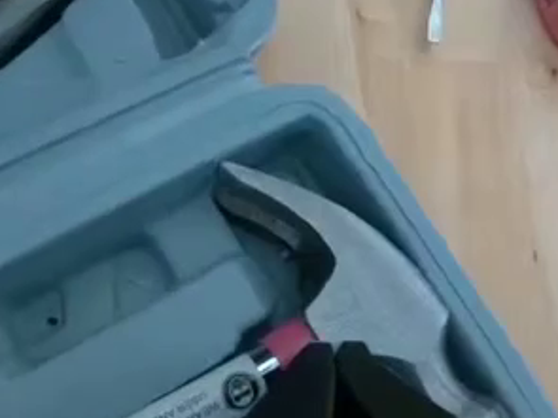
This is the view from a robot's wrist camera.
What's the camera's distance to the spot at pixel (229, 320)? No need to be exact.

0.11m.

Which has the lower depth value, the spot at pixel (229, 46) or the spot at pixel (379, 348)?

The spot at pixel (379, 348).

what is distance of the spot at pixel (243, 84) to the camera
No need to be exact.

0.13m.

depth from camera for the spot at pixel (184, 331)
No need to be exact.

0.11m.

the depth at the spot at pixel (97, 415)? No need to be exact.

0.10m.

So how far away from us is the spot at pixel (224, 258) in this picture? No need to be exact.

0.12m.

